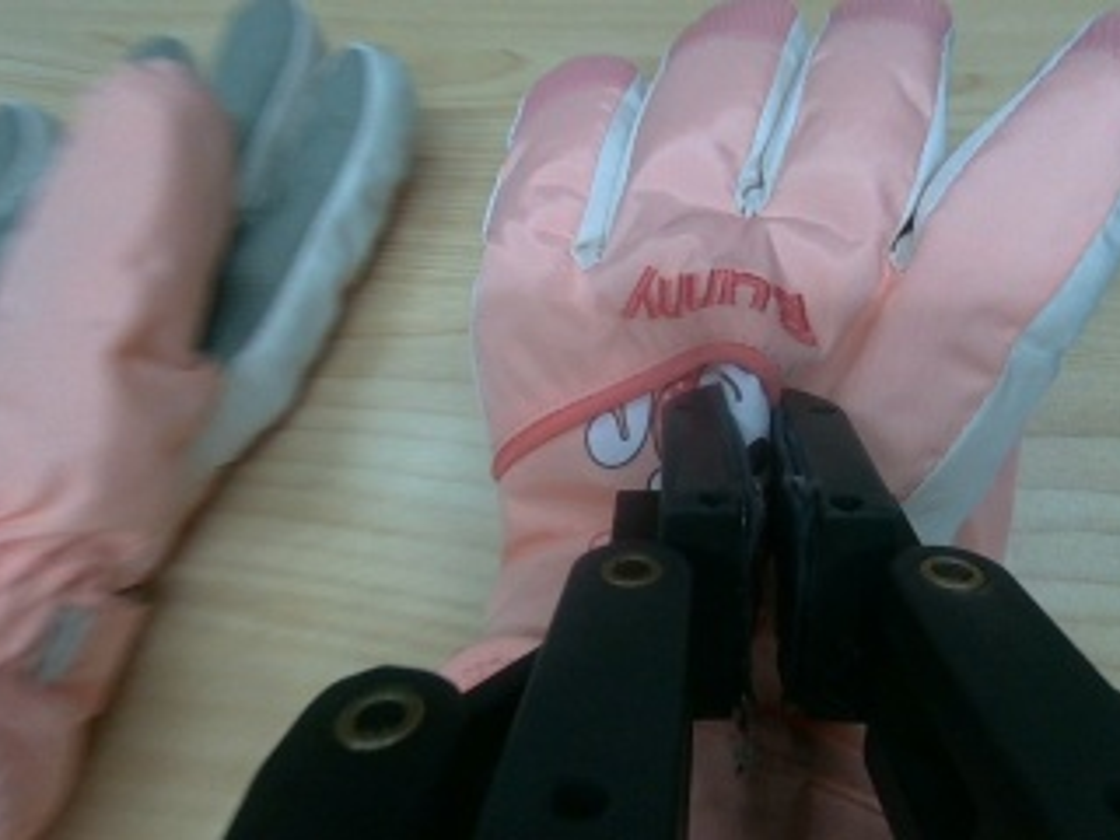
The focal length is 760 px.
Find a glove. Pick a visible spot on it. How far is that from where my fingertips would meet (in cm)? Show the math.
Where the fingertips would meet: at (730, 463), depth ≈ 11.2 cm
Glove: at (750, 239), depth ≈ 12.5 cm
Ahead = object depth - fingertip depth = 12.5 - 11.2 = 1.3 cm
Right of the fingertips ≈ 0.4 cm
Down from the fingertips ≈ -3.6 cm
Straight-line distance = sqrt(ahead^2 + right^2 + down^2) = sqrt(1.3^2 + 0.4^2 + (-3.6)^2) = 3.8 cm
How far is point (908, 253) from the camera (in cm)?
12.8
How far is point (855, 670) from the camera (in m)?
0.081
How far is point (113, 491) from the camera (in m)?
0.130
